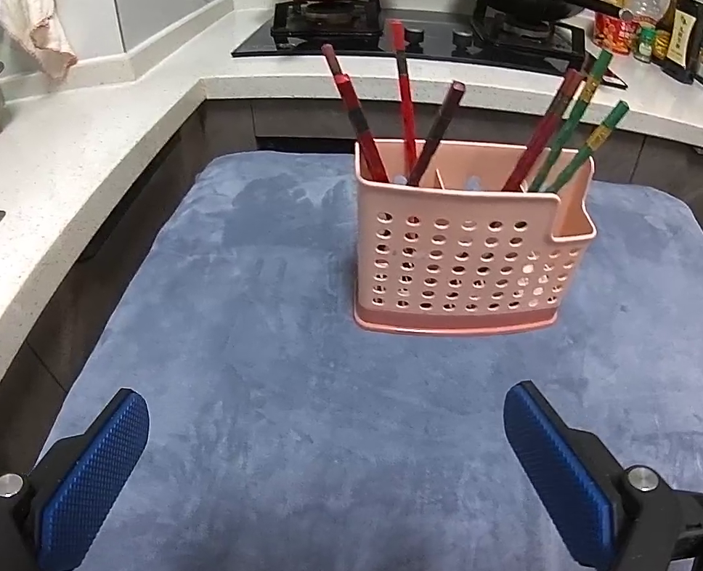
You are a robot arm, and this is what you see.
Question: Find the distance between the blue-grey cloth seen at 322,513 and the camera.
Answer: 271 millimeters.

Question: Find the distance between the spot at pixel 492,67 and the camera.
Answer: 693 millimeters.

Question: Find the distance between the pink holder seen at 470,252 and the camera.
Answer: 307 millimeters.

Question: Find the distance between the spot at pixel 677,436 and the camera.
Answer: 290 millimeters.

